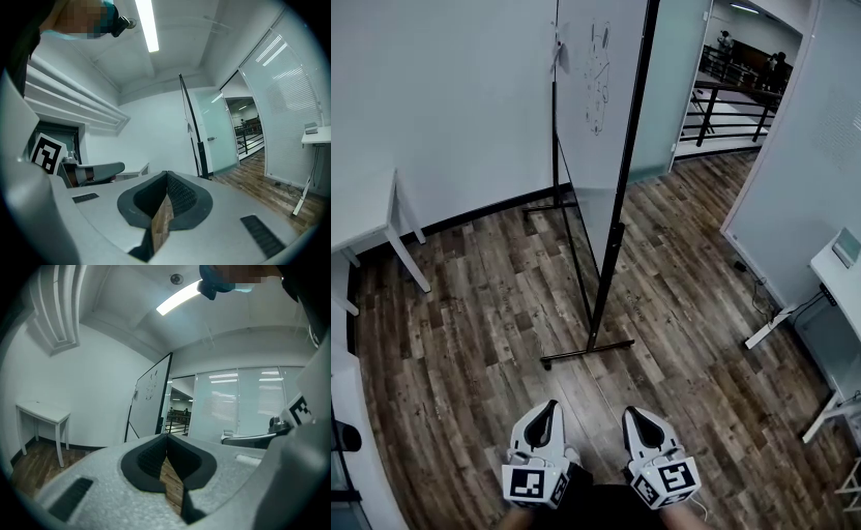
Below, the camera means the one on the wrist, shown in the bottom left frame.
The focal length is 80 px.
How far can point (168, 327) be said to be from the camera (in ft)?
5.91

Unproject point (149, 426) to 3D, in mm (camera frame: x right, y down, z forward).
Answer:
(-132, 242, 618)

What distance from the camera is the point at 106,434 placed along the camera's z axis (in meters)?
1.35

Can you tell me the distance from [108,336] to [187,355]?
8.053 ft

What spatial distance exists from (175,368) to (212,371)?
1339mm

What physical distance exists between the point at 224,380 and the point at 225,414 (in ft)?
2.74

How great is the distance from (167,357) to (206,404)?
5.224 ft

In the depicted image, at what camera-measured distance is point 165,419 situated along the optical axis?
8.461 feet

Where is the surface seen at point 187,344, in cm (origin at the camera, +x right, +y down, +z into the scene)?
(76.0, -179.7, 231.6)

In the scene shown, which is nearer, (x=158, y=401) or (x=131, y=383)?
(x=158, y=401)

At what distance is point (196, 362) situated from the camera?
2.27m

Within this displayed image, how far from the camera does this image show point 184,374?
2451 mm

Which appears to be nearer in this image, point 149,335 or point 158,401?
point 158,401

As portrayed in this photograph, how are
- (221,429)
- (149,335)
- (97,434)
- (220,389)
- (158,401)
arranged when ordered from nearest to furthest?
(158,401) → (97,434) → (221,429) → (220,389) → (149,335)

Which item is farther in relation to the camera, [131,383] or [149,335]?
[149,335]

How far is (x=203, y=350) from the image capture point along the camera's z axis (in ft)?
7.09

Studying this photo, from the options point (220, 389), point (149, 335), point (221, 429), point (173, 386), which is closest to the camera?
point (221, 429)

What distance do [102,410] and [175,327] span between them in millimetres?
2769

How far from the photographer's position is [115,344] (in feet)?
4.68

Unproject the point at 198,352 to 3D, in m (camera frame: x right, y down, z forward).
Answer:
(1.085, -1.490, 2.276)

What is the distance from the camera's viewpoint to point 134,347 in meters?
1.86

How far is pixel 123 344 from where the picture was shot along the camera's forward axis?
156.4 centimetres

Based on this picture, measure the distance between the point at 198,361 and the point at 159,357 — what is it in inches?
51.33
